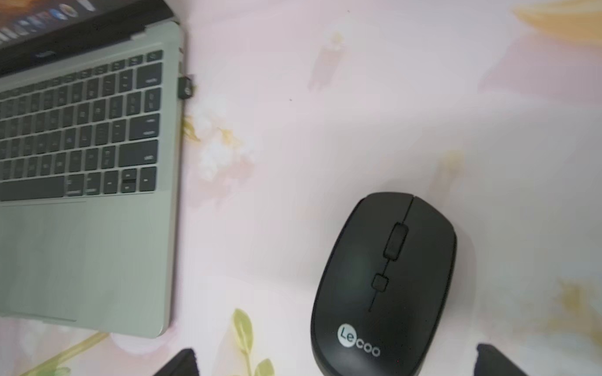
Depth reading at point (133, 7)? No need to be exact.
about 233 mm
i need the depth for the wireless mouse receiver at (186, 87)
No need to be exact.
about 226 mm
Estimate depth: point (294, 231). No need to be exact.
about 183 mm
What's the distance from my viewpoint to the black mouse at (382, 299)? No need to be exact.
about 128 mm
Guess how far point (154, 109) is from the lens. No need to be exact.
about 234 mm
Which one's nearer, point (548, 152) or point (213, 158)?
point (548, 152)
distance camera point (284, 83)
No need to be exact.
about 199 mm
